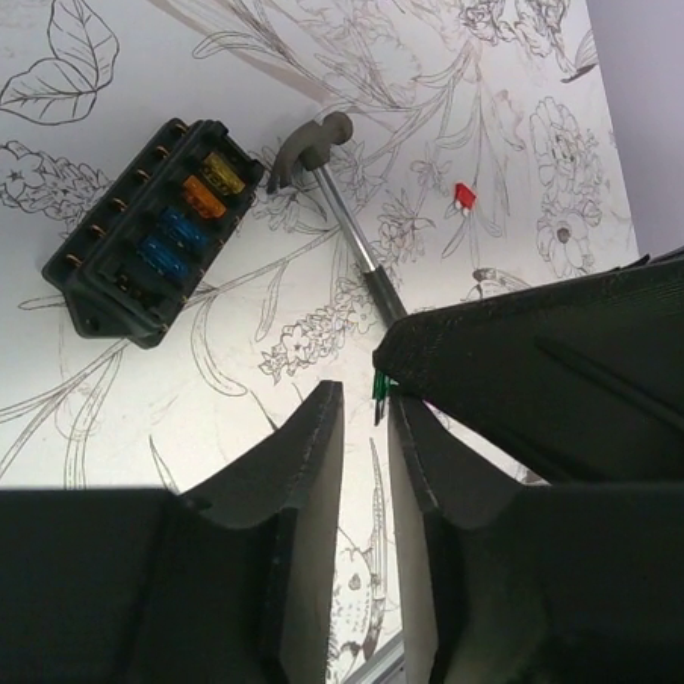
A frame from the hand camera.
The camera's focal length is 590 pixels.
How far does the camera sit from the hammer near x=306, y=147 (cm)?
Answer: From the viewpoint of this photo, the hammer near x=306, y=147 is 30.8 cm away.
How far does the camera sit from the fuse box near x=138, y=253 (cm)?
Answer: From the viewpoint of this photo, the fuse box near x=138, y=253 is 22.5 cm away.
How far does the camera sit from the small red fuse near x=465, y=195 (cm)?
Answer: From the viewpoint of this photo, the small red fuse near x=465, y=195 is 42.6 cm away.
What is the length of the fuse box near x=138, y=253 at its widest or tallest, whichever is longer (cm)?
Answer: The length of the fuse box near x=138, y=253 is about 10.4 cm.
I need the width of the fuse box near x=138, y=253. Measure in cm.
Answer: The fuse box near x=138, y=253 is roughly 5.1 cm across.
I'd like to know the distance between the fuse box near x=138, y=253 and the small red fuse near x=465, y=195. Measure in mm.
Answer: The fuse box near x=138, y=253 and the small red fuse near x=465, y=195 are 263 mm apart.
